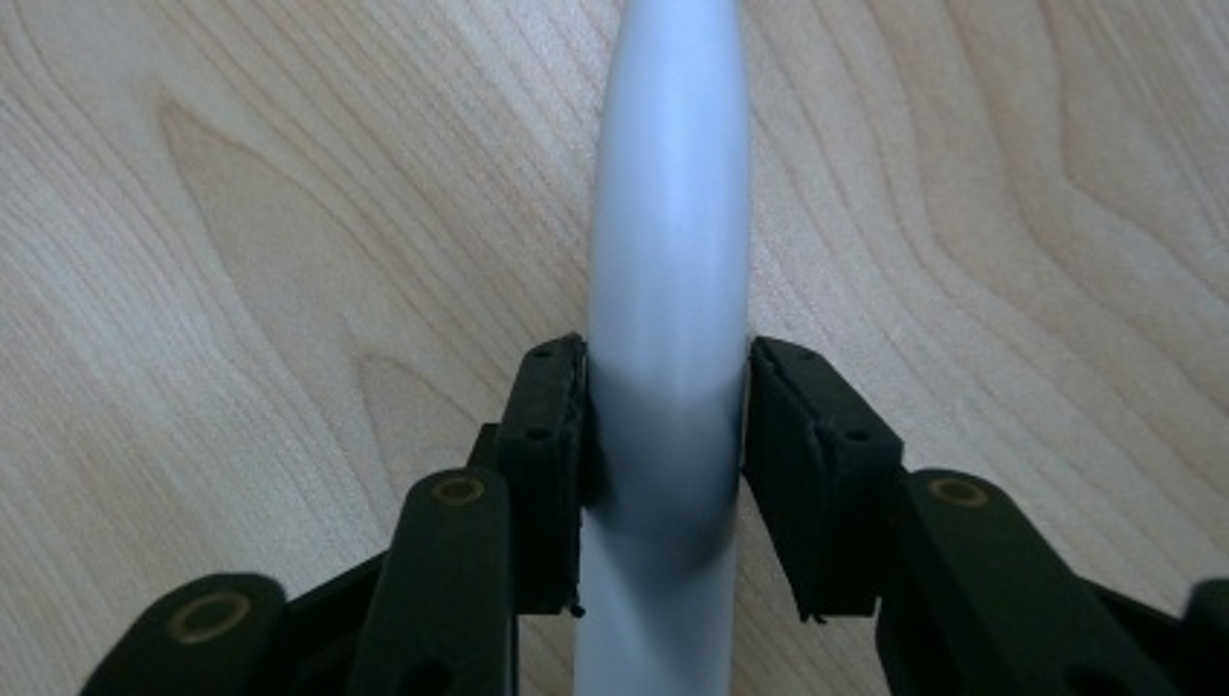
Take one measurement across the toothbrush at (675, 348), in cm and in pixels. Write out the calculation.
Real size ~ 2.1 cm
Edges: (591, 345), (744, 351)
Size in pixels = sqrt((744 - 591)**2 + (351 - 345)**2) = 153 px
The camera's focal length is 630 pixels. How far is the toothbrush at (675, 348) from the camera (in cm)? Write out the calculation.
Depth = focal length * real size / size in pixels = 630 * 2.1 / 153 = 8.6 cm
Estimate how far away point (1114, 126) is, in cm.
10.7
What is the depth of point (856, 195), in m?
0.109
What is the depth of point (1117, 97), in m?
0.106
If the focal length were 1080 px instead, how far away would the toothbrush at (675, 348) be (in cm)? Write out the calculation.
Depth = focal length * real size / size in pixels = 1080 * 2.1 / 153 = 14.8 cm
